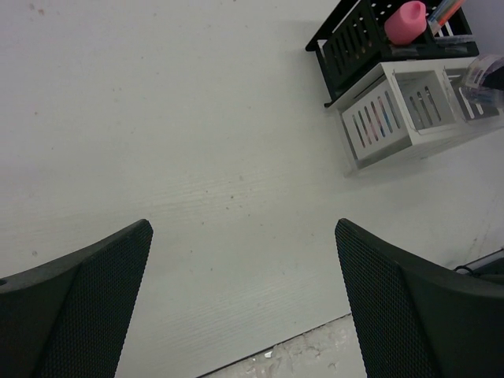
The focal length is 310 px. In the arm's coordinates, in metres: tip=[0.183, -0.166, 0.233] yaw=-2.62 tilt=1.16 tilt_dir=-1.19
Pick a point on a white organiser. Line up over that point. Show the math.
White organiser: at (403, 114)
Where the gripper would land: (184, 267)
Error right in the picture ≈ 0.218 m
Error up in the picture ≈ 0.167 m
Picture right, in the arm's axes = (cos(yaw), sin(yaw)) = (cos(-2.62), sin(-2.62)) = (-0.867, -0.498)
Picture up, in the arm's axes = (-sin(yaw), cos(yaw)) = (0.498, -0.867)
Move = error right × picture right + error up × picture up = 0.218 × (-0.867, -0.498) + 0.167 × (0.498, -0.867) = (-0.106, -0.253) m
New position = tip + move = (0.183, -0.166) + (-0.106, -0.253) = (0.077, -0.419) m
Distance to move = √((-0.106)² + (-0.253)²) = 0.274 m
Lined up to begin with (within 0.02 m)? 0.274 ≥ 0.02, so no
